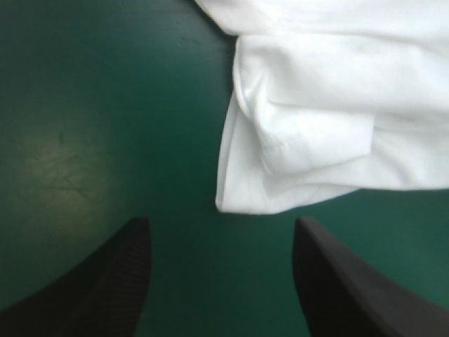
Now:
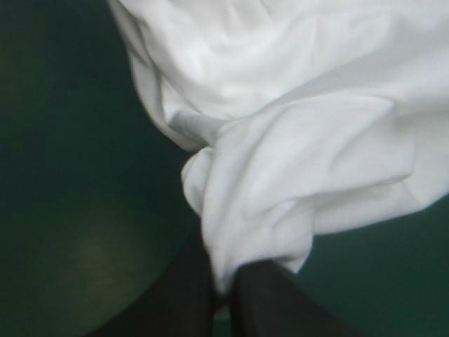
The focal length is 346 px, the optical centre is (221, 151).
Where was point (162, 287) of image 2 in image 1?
on the gripper
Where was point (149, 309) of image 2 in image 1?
on the gripper
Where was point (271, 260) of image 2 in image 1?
on the gripper
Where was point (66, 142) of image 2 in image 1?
out of view
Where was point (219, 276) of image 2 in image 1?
moved
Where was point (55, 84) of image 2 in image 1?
out of view
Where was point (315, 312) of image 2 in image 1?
on the gripper
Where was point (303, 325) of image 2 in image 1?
on the gripper
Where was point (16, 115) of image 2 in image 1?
out of view
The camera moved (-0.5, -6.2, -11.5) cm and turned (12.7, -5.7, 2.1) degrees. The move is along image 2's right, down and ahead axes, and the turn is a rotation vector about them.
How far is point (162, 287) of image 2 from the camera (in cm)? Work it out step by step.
In image 1: it moves with the camera, so can't triangulate
Depth ≈ 7.5 cm
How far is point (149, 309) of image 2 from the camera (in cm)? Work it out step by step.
In image 1: it moves with the camera, so can't triangulate
Depth ≈ 6.7 cm
